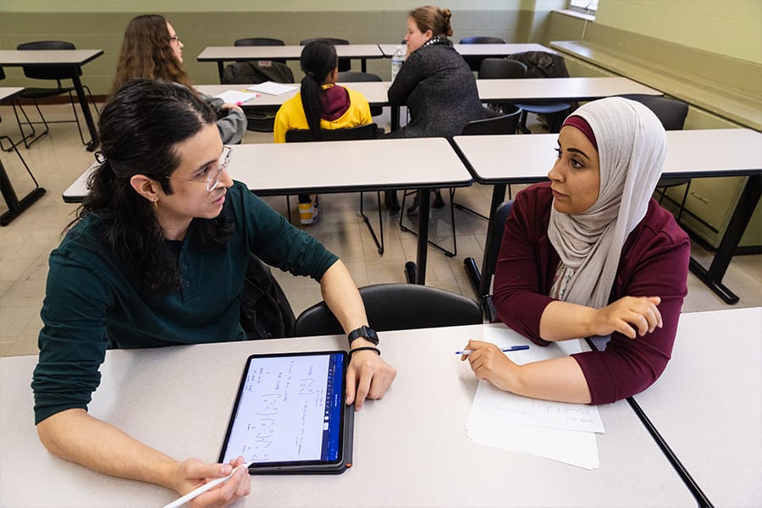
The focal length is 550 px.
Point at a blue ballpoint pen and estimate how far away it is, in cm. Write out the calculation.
Position in the image: (502, 350)
Edges: (455, 353), (528, 347)
Size in pixels = √((528 - 455)² + (353 - 347)²) = 73 px
True size ≈ 14.9 cm
Depth = focal length · true size / size in pixels = 550 · 14.9 / 73 = 112.3 cm
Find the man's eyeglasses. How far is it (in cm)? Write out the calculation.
Position in the image: (212, 171)
Edges: (198, 182), (232, 152)
Size in pixels = √((232 - 198)² + (182 - 152)²) = 45 px
True size ≈ 8.4 cm
Depth = focal length · true size / size in pixels = 550 · 8.4 / 45 = 102.7 cm
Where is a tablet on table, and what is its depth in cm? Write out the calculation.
Position in the image: (292, 414)
Edges: (248, 466), (346, 355)
Size in pixels = √((346 - 248)² + (466 - 355)²) = 148 px
True size ≈ 26.2 cm
Depth = focal length · true size / size in pixels = 550 · 26.2 / 148 = 97.4 cm
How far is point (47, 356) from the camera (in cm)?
93.4
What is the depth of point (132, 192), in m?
1.006
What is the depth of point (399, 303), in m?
1.280
